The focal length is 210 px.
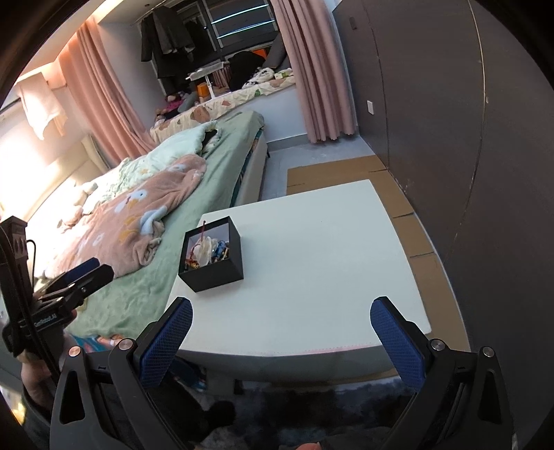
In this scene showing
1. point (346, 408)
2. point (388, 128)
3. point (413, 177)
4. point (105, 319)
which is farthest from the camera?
point (388, 128)

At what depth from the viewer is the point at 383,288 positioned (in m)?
0.28

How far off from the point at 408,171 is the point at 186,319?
3.663 ft

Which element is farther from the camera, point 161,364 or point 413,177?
point 413,177

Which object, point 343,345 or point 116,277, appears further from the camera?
point 116,277

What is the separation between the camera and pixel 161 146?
3.290 ft

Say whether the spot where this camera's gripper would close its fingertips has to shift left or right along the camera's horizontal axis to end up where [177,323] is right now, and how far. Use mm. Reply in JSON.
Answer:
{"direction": "left", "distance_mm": 51}

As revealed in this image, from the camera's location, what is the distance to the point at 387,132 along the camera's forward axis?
1.01m

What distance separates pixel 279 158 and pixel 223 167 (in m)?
1.03

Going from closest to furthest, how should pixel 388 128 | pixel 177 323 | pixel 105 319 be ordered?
pixel 177 323, pixel 105 319, pixel 388 128

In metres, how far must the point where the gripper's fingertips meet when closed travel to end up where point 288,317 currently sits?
0.18

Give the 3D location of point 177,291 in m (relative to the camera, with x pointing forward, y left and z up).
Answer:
(0.385, 0.207, -0.108)

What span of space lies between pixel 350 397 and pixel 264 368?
15.36 inches

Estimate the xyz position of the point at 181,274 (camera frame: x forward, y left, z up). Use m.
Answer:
(0.334, 0.168, -0.062)

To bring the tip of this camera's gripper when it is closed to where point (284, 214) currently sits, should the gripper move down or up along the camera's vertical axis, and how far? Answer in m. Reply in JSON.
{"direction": "up", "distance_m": 0.087}

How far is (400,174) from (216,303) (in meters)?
1.11

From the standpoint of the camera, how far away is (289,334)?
10.75 inches

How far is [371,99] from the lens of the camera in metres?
1.08

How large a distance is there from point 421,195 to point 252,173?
0.88m

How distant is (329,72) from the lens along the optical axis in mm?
1232

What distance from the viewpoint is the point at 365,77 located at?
100.2 cm

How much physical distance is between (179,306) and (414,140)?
1.01m

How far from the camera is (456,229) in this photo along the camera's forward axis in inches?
21.96

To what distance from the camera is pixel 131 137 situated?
157.1 centimetres

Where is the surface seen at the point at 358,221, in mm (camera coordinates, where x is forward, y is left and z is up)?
(382, -147, 32)

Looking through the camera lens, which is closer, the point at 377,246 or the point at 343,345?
the point at 343,345

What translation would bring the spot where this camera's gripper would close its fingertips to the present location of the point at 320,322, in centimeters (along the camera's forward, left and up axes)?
(14.5, -5.4, -7.9)
